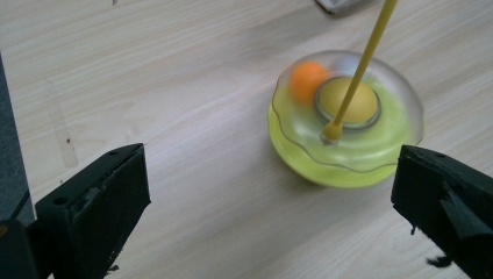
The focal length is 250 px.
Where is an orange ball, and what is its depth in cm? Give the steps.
Position in the image: (311, 73)
Endpoints: (293, 72), (317, 87)
Span in the image = √((317 − 293)² + (87 − 72)²) = 28 px
Actual span ≈ 1.8 cm
Distance = focal length × actual span ÷ span in the image = 250 × 1.8 ÷ 28 = 16.1 cm
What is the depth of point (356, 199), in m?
0.179
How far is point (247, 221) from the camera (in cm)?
17.4
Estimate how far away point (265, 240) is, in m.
0.170
